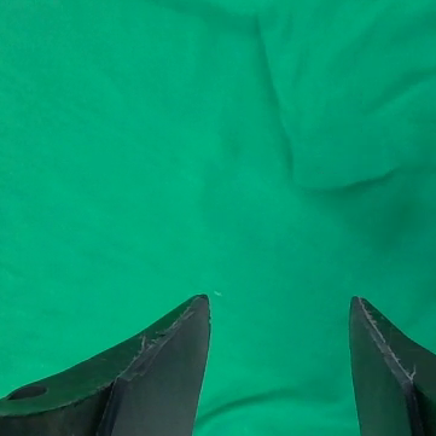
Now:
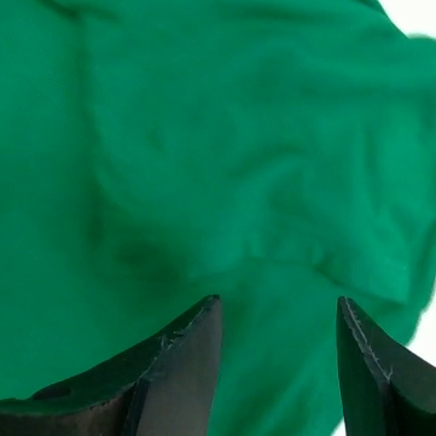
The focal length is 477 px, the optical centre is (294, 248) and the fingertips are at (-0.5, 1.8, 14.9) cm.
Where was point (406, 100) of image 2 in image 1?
out of view
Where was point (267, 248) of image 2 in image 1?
[420, 159]
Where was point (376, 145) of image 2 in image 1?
out of view
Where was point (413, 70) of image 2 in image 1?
out of view
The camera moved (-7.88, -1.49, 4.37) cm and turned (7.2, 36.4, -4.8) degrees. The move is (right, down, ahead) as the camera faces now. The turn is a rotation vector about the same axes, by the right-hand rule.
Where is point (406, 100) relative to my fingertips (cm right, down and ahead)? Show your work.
In image 1: out of view, so can't triangulate
Depth by eye ≈ 20.5 cm
Right of the camera = (x − centre x) × depth ÷ focal length = (406 − 294) × 20.5 ÷ 477 = 4.8 cm
Down from the camera = (y − centre y) × depth ÷ focal length = (100 − 248) × 20.5 ÷ 477 = -6.4 cm
Offset = (right, down, depth) − fingertips = (4.8, -6.4, 20.5) − (-0.5, 1.8, 14.9) = (5.3, -8.2, 5.6) cm
Is that point where the fingertips would close? no
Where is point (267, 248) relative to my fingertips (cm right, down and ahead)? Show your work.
In image 1: (420, 159)
Lens distortion: small
Without the rotation = (420, 159) rotated by (-7.2, -36.4, 4.8) degrees = (110, 218)
Shift in x = 110 − 267 = -157 px
Pixels from centre = 110 − 294 = -184 px
Depth = (focal length × move right − pixels from centre × move ahead) ÷ shift = (477 × (-7.88) − (-184) × 4.37) ÷ (-157) = (-3758.76 − (-804.08)) ÷ (-157) = -2954.68 ÷ (-157) = 18.8 cm
Right of the camera = (x − centre x) × depth ÷ focal length = (267 − 294) × 18.8 ÷ 477 = -1.1 cm
Down from the camera = (y − centre y) × depth ÷ focal length = (248 − 248) × 18.8 ÷ 477 = 0.0 cm
Offset = (right, down, depth) − fingertips = (-1.1, 0.0, 18.8) − (-0.5, 1.8, 14.9) = (-0.6, -1.8, 3.9) cm
Is that point where the fingertips would close? no
